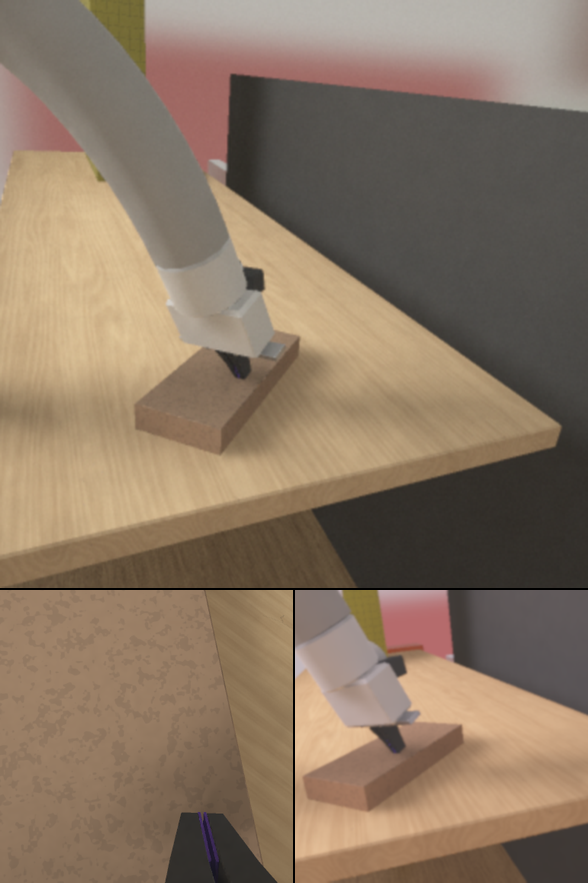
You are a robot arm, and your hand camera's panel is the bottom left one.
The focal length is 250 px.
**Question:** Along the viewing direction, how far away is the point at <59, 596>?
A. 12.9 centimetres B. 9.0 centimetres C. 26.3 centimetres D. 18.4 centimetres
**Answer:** B

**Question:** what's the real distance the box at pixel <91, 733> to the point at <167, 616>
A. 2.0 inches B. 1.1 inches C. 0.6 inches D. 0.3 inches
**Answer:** A

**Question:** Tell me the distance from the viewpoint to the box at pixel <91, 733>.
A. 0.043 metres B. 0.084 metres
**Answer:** B

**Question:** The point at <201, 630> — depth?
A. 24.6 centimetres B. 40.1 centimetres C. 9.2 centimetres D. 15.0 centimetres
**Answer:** C

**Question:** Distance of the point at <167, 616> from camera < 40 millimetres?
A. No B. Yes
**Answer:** A

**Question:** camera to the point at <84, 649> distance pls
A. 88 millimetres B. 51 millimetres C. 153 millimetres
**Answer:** A

